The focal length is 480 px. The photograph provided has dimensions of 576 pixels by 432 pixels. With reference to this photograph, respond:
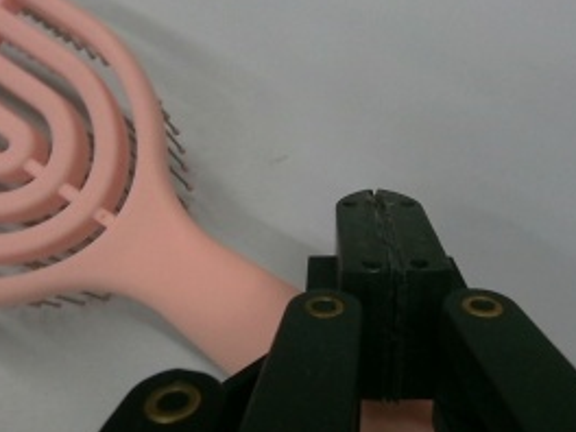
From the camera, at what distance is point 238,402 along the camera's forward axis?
6.3cm

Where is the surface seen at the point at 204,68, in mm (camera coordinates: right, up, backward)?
(-27, 48, -156)

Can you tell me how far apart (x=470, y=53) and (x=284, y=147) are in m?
0.071

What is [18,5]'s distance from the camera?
10.6 cm

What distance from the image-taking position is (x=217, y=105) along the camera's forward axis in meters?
0.150

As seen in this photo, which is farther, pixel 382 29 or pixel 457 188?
pixel 382 29

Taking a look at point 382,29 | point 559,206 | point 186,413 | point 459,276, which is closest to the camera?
point 186,413

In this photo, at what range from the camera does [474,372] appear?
5.9 centimetres

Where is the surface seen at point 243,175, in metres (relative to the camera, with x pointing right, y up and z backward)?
(-0.013, 0.012, -0.139)

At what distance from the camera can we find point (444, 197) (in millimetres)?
132

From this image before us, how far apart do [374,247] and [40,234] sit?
5.7 cm

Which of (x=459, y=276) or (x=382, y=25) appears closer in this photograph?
(x=459, y=276)

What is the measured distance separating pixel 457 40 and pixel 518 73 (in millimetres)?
23

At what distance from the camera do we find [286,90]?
15.1 cm

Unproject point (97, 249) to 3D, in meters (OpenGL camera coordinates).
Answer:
(-0.033, -0.006, -0.088)

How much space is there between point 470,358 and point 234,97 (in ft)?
0.375

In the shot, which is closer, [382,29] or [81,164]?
[81,164]

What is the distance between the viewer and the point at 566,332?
0.114 m

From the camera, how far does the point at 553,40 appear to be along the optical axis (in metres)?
0.152

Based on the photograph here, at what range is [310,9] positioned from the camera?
0.164 meters

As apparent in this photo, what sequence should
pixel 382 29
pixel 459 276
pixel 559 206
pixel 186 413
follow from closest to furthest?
pixel 186 413 → pixel 459 276 → pixel 559 206 → pixel 382 29

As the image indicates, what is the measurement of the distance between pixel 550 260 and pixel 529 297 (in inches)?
0.50

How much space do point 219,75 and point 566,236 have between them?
0.379 feet
